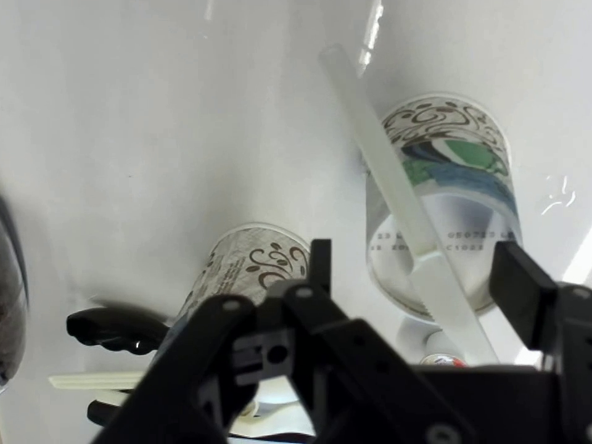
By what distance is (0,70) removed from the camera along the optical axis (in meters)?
0.315

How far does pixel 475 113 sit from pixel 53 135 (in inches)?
11.00

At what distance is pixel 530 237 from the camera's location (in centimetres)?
28.1

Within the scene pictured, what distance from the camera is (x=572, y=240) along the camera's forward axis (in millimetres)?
275

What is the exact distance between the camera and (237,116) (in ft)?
0.951

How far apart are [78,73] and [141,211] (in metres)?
0.100

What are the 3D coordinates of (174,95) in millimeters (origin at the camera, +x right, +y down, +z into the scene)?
(-76, -80, 293)

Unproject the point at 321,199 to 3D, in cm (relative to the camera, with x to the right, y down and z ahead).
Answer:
(1.7, -1.5, 30.2)

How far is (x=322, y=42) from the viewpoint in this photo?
0.258 metres

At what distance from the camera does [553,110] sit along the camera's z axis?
245 mm

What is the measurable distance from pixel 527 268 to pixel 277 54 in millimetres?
192

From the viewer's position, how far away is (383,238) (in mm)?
178

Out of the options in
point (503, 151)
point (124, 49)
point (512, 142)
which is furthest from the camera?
point (124, 49)

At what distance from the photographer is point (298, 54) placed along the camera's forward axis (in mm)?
264

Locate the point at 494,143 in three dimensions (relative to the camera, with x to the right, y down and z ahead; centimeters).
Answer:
(9.8, -3.9, 21.7)

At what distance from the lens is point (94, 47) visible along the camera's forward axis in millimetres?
292

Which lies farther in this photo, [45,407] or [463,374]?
[45,407]

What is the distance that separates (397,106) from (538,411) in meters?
0.210

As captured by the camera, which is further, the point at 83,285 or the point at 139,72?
the point at 83,285

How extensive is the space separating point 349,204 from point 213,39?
130 millimetres

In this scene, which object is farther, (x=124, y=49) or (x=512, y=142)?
(x=124, y=49)

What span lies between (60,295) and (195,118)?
0.706 ft

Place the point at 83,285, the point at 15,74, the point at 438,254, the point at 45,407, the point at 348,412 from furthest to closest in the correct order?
the point at 45,407 > the point at 83,285 > the point at 15,74 > the point at 438,254 > the point at 348,412
